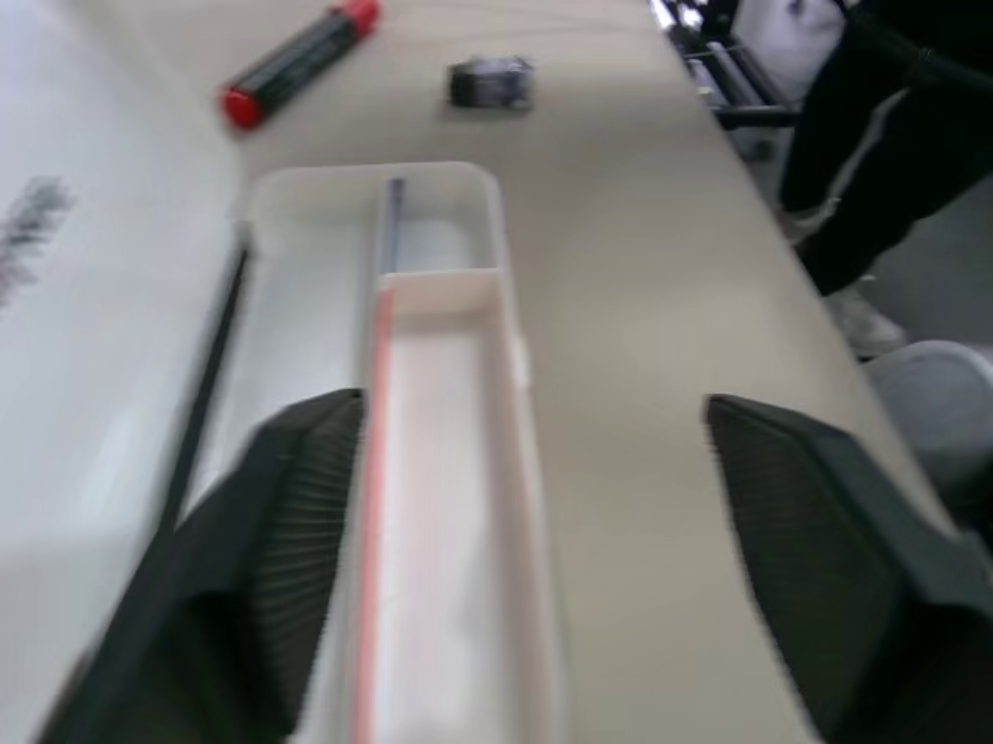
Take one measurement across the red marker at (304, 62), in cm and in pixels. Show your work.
Actual size ≈ 2.0 cm
Opposite edges: (289, 41), (315, 77)
Size in the image = √((315 − 289)² + (77 − 41)²) = 44 px
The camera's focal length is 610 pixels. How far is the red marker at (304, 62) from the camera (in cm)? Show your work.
Distance = focal length × actual size ÷ size in the image = 610 × 2.0 ÷ 44 = 27.7 cm
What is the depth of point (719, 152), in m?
0.26
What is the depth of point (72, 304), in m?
0.12
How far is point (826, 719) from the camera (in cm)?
6.7
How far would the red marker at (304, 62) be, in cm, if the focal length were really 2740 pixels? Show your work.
Distance = focal length × actual size ÷ size in the image = 2740 × 2.0 ÷ 44 = 124.5 cm
